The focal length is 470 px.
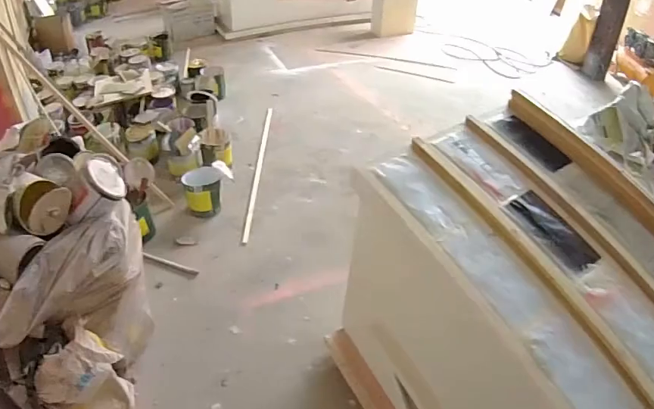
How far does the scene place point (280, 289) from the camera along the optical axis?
1.952 meters

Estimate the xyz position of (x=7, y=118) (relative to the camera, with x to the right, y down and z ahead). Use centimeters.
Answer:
(-152.8, -47.4, 184.7)

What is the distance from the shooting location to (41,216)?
112.2cm

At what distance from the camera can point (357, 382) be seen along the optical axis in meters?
1.550

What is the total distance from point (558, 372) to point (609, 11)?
13.897 feet

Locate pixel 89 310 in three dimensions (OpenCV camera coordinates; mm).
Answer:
(-711, 303, 1235)

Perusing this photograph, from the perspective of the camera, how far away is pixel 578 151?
1.172m

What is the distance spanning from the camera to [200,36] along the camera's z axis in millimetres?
3858

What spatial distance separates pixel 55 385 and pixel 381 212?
1.073 meters

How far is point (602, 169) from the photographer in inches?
43.57

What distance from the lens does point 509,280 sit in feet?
3.056

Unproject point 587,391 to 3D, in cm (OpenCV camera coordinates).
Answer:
(50.7, 33.6, 73.4)

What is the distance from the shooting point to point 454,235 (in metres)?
1.031

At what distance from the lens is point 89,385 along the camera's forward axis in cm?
121.4
